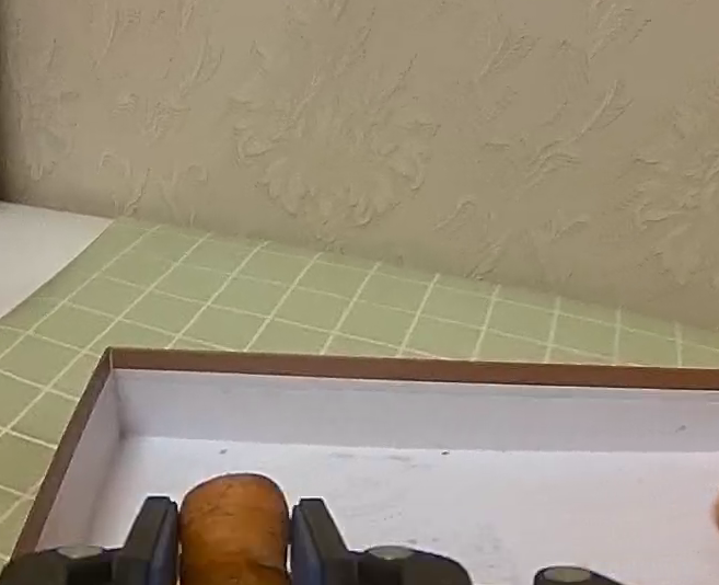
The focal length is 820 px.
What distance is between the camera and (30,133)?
591mm

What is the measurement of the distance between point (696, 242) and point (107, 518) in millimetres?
381

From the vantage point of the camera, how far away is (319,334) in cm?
43.4

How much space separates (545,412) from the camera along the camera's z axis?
13.82 inches

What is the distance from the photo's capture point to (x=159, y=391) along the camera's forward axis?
13.49 inches

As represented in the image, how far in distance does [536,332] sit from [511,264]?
8.9 centimetres

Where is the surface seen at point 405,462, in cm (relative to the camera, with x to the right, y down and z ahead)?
(2.1, 7.3, 34.9)

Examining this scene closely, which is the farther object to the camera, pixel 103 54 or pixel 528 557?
pixel 103 54

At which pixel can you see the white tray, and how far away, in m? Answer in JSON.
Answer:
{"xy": [477, 398], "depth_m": 0.348}

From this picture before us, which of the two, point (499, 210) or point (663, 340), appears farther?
point (499, 210)

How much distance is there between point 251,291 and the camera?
471 mm

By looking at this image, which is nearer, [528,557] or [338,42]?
[528,557]

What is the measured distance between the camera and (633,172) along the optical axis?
48.2cm

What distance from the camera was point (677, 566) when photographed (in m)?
0.298

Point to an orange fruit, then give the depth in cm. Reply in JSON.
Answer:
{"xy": [233, 559], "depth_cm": 13.4}

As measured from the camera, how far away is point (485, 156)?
1.655ft

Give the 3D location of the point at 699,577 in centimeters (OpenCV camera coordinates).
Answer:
(13.9, 11.0, 29.3)

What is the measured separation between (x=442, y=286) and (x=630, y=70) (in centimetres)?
17.4

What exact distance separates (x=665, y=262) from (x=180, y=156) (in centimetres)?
33.7
